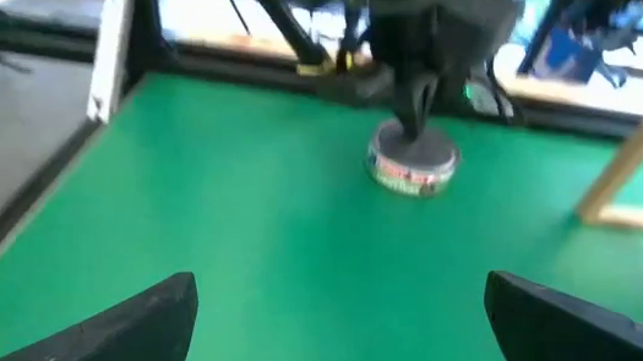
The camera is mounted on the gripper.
Input: State whether the short round tin at pixel (410, 164) lies to the right or left of the light-wood shelf leg at pixel (624, 163) as seen in the image. Answer in JSON.
Output: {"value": "left"}
Input: Will moving the gripper forward by 10 cm undershoot the short round tin at pixel (410, 164) at the fingertips? Answer in JSON.
Output: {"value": true}
